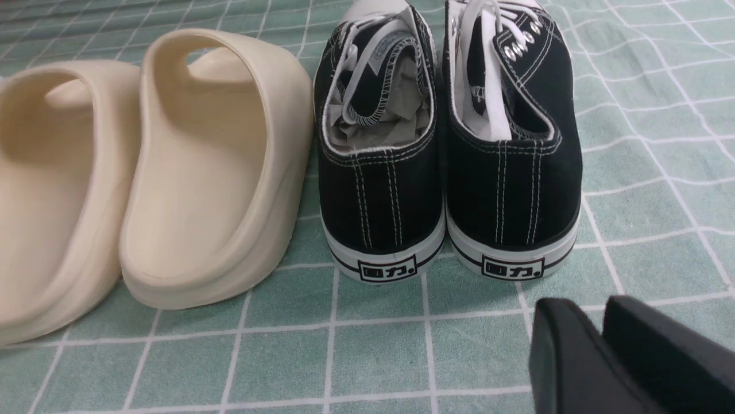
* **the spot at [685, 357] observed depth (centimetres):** 9.3
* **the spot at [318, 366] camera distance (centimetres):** 25.6
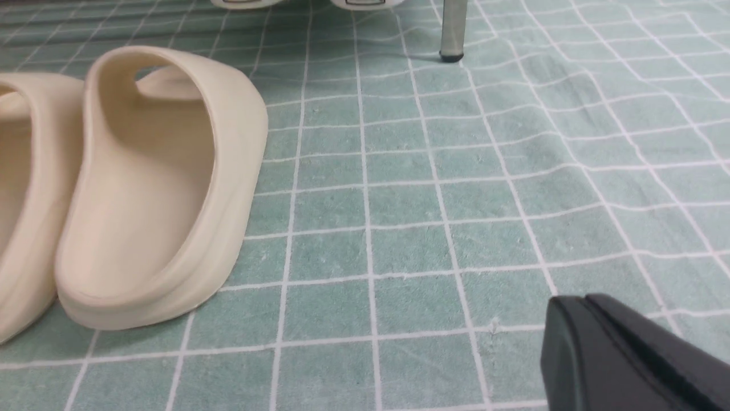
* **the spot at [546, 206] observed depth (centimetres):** 32.7
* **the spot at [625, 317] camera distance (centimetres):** 10.7
